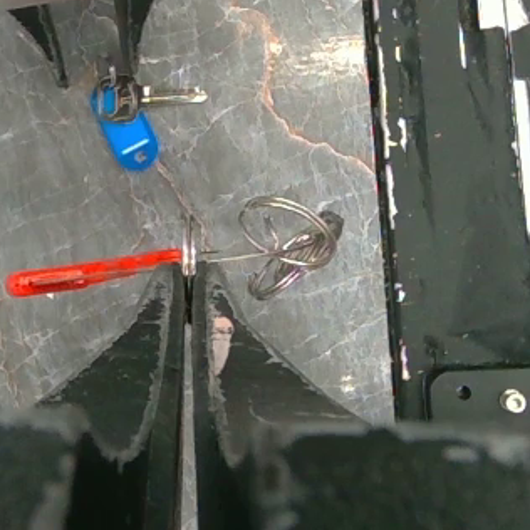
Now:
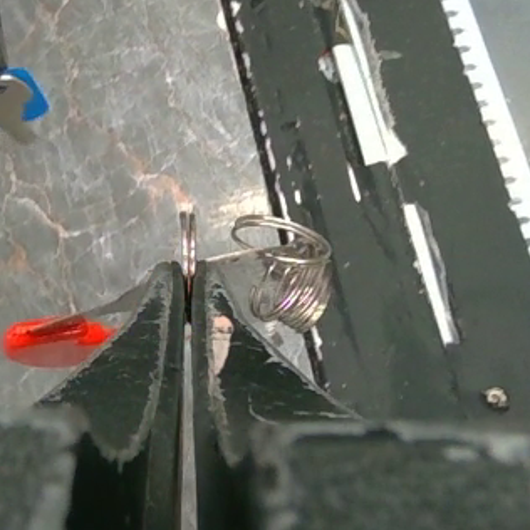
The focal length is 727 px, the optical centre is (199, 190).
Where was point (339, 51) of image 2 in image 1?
out of view
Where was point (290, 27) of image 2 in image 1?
out of view
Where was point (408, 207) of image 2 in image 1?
[518, 82]
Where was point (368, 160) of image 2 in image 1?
[483, 23]
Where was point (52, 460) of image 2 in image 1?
on the gripper
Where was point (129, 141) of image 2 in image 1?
out of view
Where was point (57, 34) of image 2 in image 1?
out of view
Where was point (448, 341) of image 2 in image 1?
out of view
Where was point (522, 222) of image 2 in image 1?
out of view
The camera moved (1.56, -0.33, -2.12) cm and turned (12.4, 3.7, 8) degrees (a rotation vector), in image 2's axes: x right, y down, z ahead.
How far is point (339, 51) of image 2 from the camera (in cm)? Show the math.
Same point in image 1: out of view, so can't triangulate
Depth ≈ 39.5 cm
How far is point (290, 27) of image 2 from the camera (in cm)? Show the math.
Same point in image 1: out of view, so can't triangulate
Depth ≈ 40.1 cm
